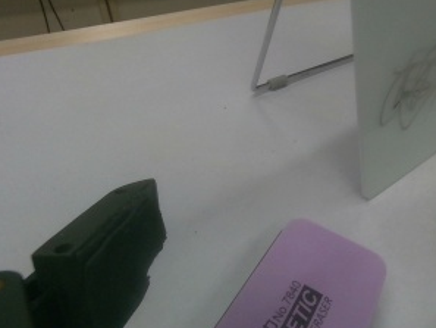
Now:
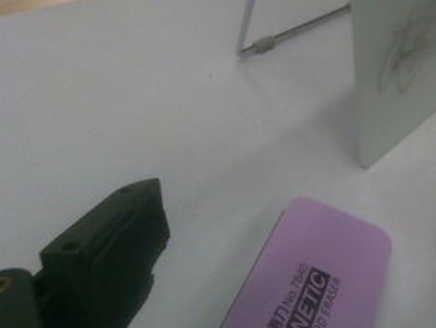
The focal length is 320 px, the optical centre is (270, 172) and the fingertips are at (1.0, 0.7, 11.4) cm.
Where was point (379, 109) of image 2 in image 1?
[380, 143]
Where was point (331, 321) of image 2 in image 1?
out of view
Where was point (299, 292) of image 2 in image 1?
[290, 308]
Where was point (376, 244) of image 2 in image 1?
[371, 268]
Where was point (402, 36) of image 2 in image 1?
[403, 76]
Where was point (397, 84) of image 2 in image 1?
[398, 121]
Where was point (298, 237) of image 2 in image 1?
[293, 255]
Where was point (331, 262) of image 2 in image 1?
[324, 282]
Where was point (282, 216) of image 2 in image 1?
[280, 235]
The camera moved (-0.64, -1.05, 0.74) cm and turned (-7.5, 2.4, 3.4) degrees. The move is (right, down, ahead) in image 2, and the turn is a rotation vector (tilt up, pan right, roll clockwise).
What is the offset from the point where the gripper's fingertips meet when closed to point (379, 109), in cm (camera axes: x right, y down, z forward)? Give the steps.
Match in image 1: (380, 143)
Lens distortion: small
Without the rotation = (380, 143) rotated by (7.5, -2.4, -3.4) degrees = (364, 95)
Disparity in x = 364 − 379 = -15 px
Pixels from centre = 364 − 270 = 94 px
Depth = (focal length × move right − pixels from centre × move ahead) / disparity = (320 × (-0.64) − 94 × 0.74) / (-15) = (-204.8 − 69.56) / (-15) = -274.36 / (-15) = 18.3 cm
Right of the camera = (x − centre x) × depth / focal length = (379 − 270) × 18.3 / 320 = 6.2 cm
Down from the camera = (y − centre y) × depth / focal length = (109 − 172) × 18.3 / 320 = -3.6 cm
From the fingertips = (right, down, depth) − fingertips = (6.2, -3.6, 18.3) − (1.0, 0.7, 11.4) = (5.2, -4.3, 6.9) cm
Is that point where the fingertips would close? no
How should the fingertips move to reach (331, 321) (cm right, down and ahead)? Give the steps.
Match in image 1: out of view, so can't triangulate
Depth ≈ 12.1 cm
Right of the camera = (x − centre x) × depth / focal length = (331 − 270) × 12.1 / 320 = 2.3 cm
Down from the camera = (y − centre y) × depth / focal length = (321 − 172) × 12.1 / 320 = 5.6 cm
From the fingertips = (right, down, depth) − fingertips = (2.3, 5.6, 12.1) − (1.0, 0.7, 11.4) = (1.3, 4.9, 0.7) cm
Is that point where the fingertips would close? no
